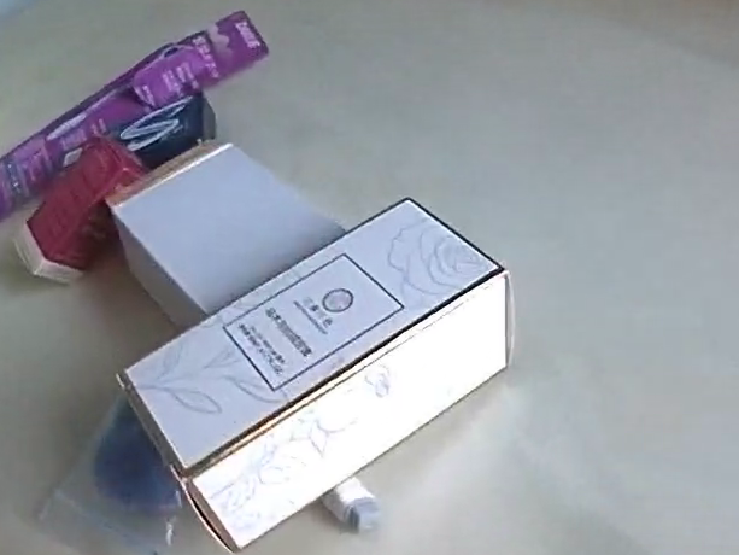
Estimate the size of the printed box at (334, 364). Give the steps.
True span ≈ 11.0 cm
Opposite edges: (170, 467), (497, 263)
Span in the image = √((497 - 170)² + (467 - 263)²) = 385 px
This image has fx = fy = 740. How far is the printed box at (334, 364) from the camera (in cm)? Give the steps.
Distance from the camera = focal length × true span / span in the image = 740 × 11.0 / 385 = 21.1 cm
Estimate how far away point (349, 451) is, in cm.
22.3
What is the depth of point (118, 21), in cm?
50.4
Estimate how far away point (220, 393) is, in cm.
20.5
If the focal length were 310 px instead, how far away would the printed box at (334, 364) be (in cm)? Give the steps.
Distance from the camera = focal length × true span / span in the image = 310 × 11.0 / 385 = 8.9 cm
